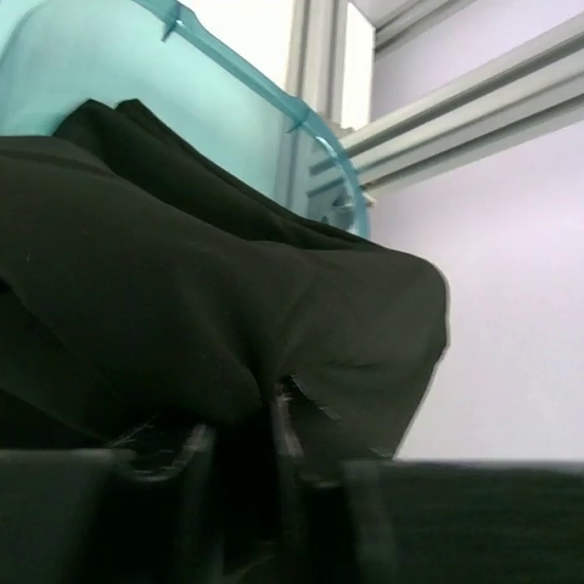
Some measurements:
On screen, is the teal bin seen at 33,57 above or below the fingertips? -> above
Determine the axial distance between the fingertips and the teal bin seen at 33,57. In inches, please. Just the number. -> 6.3
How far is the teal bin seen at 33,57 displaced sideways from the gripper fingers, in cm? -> left by 10.7
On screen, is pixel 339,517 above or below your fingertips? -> below
